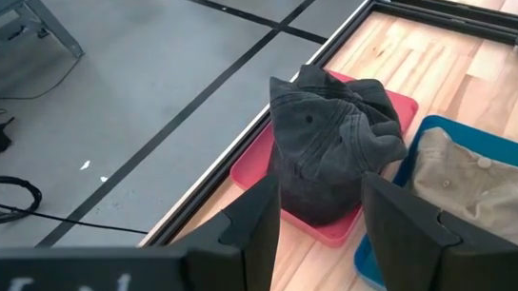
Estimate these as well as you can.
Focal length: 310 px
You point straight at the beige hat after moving 8.8 inches right and 4.9 inches down.
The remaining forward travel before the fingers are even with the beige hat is 7.7 inches.
